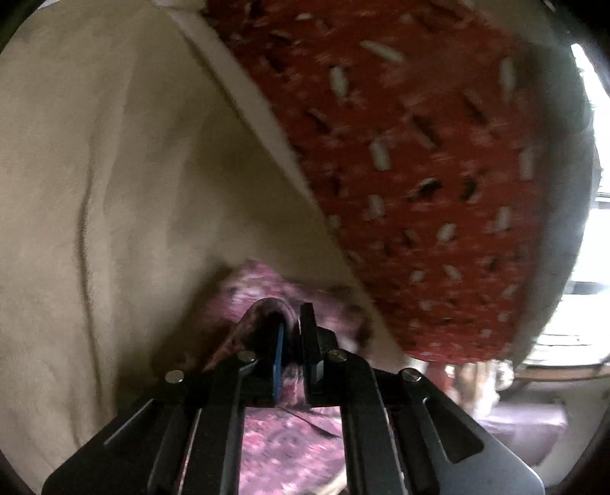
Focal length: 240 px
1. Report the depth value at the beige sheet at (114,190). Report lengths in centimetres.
10.4 centimetres
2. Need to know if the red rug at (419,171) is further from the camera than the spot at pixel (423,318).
no
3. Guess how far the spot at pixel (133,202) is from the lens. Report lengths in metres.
0.113 metres
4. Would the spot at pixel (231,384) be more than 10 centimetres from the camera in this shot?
no
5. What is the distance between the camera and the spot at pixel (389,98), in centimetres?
15.9 centimetres
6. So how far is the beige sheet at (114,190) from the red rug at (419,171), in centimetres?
24.8 centimetres
